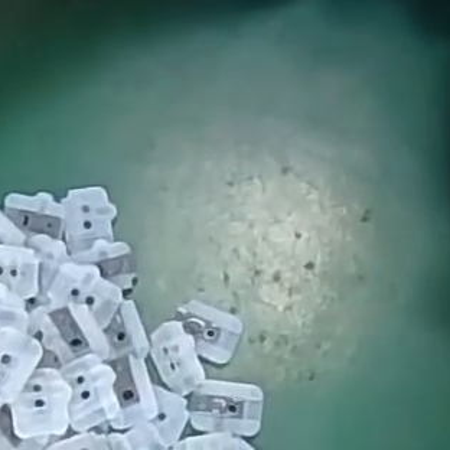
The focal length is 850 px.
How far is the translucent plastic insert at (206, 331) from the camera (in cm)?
26.8
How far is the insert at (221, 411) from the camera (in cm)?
25.8
